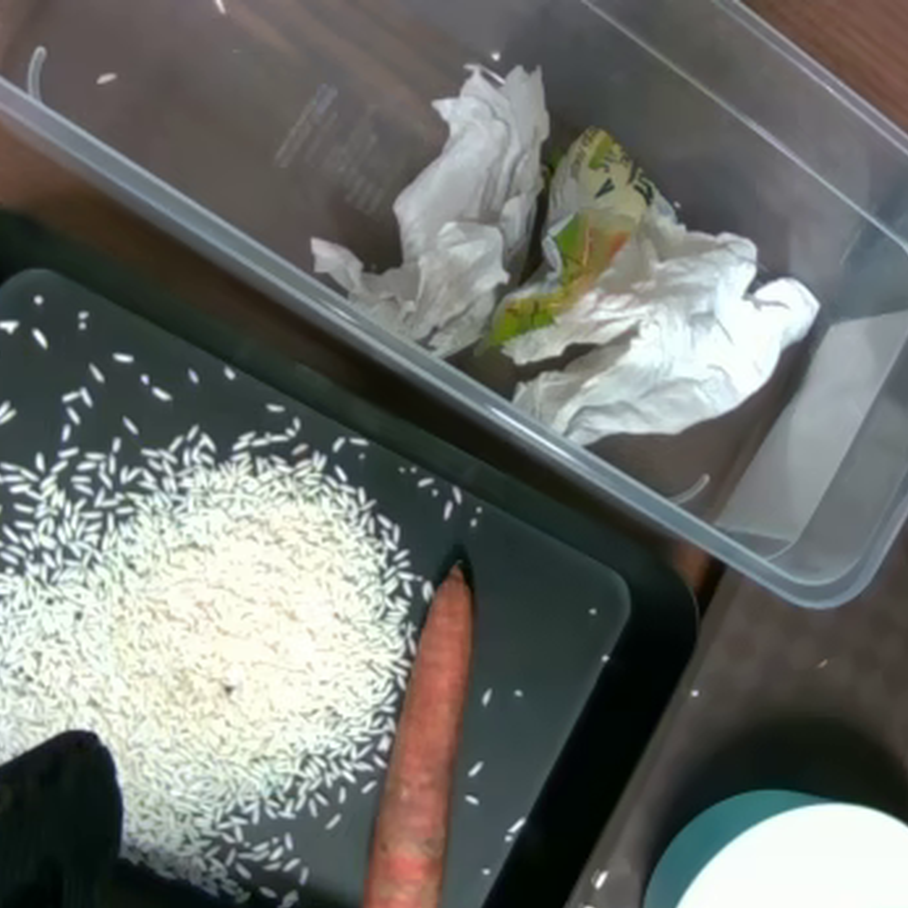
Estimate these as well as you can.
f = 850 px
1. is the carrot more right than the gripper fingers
no
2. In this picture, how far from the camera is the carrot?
11.2in
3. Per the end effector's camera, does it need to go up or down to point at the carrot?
down
